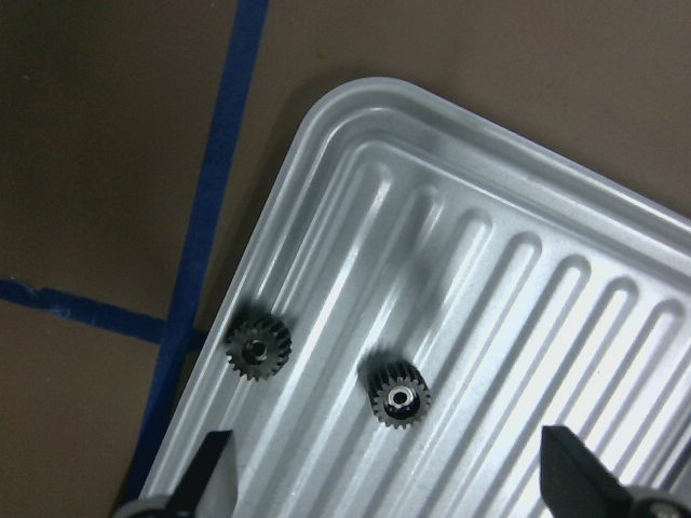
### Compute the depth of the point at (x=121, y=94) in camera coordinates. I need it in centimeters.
17.3 cm

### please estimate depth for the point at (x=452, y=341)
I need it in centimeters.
18.7 cm

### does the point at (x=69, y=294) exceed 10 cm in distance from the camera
Yes

